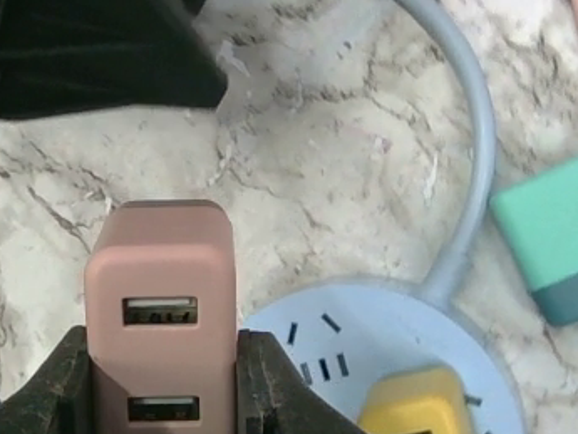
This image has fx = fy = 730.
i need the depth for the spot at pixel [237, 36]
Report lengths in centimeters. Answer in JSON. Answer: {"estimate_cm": 27.9}
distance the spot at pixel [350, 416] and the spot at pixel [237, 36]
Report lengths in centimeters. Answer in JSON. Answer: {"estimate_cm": 14.5}
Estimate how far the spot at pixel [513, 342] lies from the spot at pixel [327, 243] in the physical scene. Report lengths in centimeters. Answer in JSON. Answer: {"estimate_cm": 7.2}
